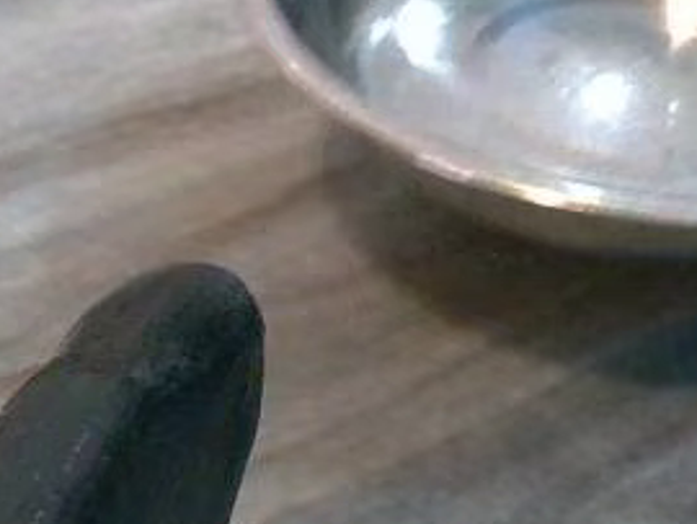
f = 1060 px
depth at the bowl @ (644, 42): 251 mm
depth to the surface at (427, 460): 171 mm
the surface at (447, 326) vs the surface at (220, 460) nearer camera: The surface at (220, 460)
depth at the surface at (365, 65): 238 mm
range the bowl @ (644, 42) to the surface at (316, 295): 111 mm
camera range to the surface at (316, 295): 200 mm
